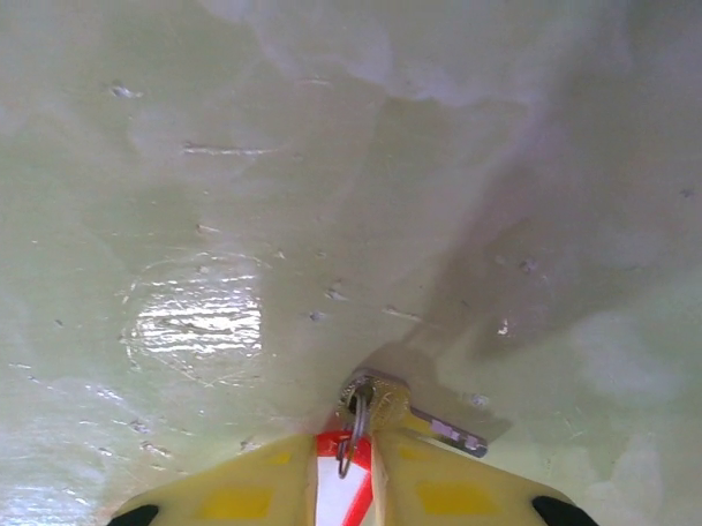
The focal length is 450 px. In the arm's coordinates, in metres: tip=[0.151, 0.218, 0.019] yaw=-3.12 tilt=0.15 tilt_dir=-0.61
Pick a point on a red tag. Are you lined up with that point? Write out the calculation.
Red tag: at (345, 498)
Spot straight below the gripper: (348, 431)
Error right in the image ≈ -0.001 m
Error up in the image ≈ -0.020 m
Image right, in the arm's axes = (cos(yaw), sin(yaw)) = (cos(-3.12), sin(-3.12)) = (-1.000, -0.022)
Image up, in the arm's axes = (-sin(yaw), cos(yaw)) = (0.022, -1.000)
Move = error right · image right + error up · image up = -0.001 · (-1.000, -0.022) + (-0.020) · (0.022, -1.000) = (0.001, 0.020) m
Target = tip + move = (0.151, 0.218) + (0.001, 0.020) = (0.152, 0.238) m
Length of the move = √(0.001² + 0.020²) = 0.02002 m
Lined up (within 0.02 m)? 0.02002 ≥ 0.02, so no
